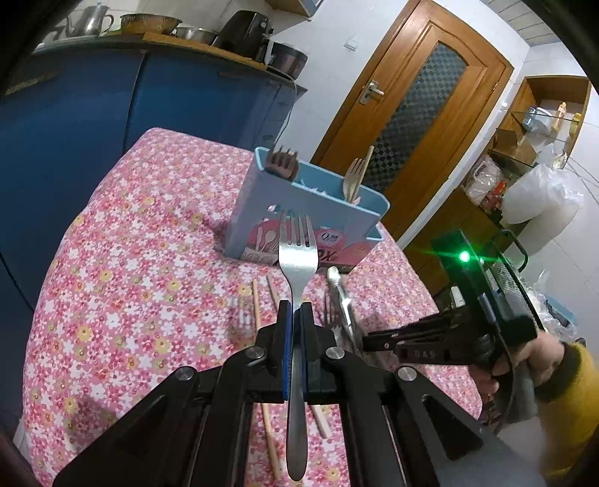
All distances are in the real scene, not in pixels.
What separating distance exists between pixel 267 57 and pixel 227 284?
1.119 metres

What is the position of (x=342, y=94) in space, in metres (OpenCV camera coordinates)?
(0.285, -1.011, 1.232)

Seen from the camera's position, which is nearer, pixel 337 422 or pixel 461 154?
pixel 337 422

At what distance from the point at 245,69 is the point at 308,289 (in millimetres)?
792

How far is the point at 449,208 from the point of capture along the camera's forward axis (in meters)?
1.224

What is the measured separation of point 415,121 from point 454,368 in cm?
145.1

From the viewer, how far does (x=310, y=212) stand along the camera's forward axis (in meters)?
0.225

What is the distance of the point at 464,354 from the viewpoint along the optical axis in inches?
4.84

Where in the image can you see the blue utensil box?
(299, 210)

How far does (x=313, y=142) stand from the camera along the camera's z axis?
1462mm

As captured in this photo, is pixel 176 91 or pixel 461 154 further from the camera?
pixel 461 154

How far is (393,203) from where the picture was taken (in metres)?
1.521

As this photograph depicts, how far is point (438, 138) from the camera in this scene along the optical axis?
3.886ft

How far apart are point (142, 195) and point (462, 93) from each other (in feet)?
5.718

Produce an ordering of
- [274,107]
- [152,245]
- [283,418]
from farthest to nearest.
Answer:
[274,107] → [152,245] → [283,418]

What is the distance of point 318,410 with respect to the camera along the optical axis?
6.34 inches

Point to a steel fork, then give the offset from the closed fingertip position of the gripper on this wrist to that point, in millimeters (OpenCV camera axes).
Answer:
(297, 255), offset (0, -32, 10)

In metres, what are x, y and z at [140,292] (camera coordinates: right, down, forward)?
(-0.137, 0.037, 0.164)

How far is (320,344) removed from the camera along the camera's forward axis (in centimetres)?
8.7
